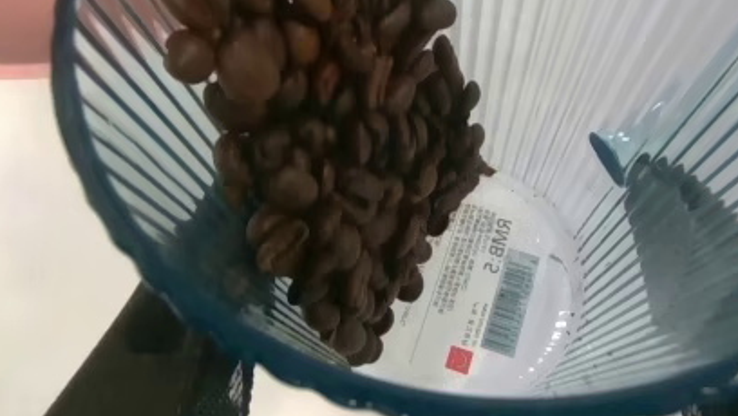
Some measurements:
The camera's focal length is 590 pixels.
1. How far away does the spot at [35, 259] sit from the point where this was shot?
20.2 cm.
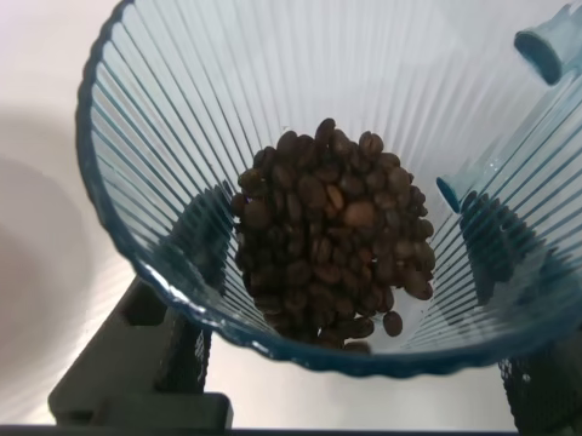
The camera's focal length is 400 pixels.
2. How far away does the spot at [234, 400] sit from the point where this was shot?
17.4 cm.
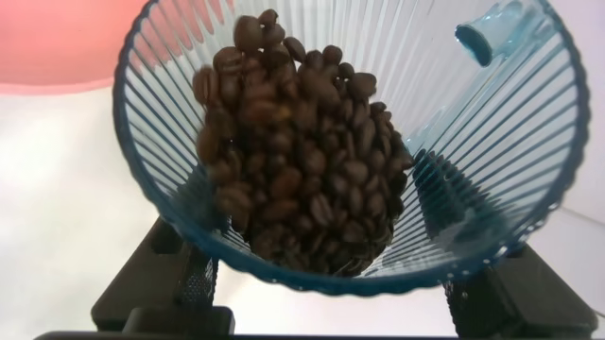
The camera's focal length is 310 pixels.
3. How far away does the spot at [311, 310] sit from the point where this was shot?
45.8 cm.
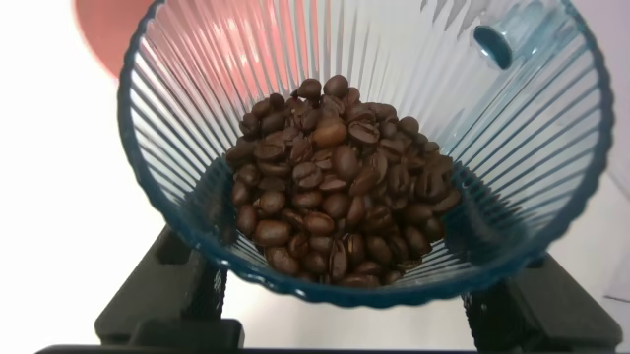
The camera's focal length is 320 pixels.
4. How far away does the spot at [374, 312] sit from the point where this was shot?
31.0 cm.
